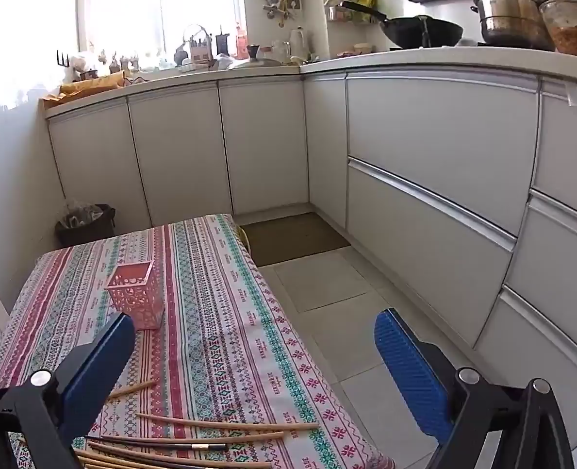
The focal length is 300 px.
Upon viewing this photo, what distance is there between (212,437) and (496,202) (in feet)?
2.25

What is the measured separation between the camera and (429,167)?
737 millimetres

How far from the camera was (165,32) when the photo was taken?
1517 mm

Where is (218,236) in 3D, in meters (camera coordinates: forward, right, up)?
(0.786, -0.188, -0.006)

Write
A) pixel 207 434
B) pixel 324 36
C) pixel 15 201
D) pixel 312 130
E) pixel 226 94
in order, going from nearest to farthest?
pixel 207 434 < pixel 15 201 < pixel 226 94 < pixel 312 130 < pixel 324 36

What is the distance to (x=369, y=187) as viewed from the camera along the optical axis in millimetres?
1048

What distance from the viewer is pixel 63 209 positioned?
110.1cm

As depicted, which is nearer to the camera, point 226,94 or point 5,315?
point 5,315

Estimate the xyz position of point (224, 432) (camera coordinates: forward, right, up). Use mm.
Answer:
(314, -74, -252)

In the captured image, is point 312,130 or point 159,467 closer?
point 159,467

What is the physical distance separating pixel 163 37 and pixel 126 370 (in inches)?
77.56

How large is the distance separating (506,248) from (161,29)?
6.954ft

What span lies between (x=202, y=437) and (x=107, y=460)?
134 mm

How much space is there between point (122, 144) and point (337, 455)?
1360 mm

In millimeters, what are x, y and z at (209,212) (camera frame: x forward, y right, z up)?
(1450, -392, 110)

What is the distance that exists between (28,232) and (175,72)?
1266mm

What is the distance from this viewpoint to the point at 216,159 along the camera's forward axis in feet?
4.42

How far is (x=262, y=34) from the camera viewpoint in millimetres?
1622

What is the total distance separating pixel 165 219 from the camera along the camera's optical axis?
137.9cm

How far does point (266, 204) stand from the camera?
5.070ft

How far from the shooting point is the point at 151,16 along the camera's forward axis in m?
1.43

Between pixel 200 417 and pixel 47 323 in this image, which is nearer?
pixel 200 417

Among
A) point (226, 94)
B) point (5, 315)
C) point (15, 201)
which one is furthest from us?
point (226, 94)
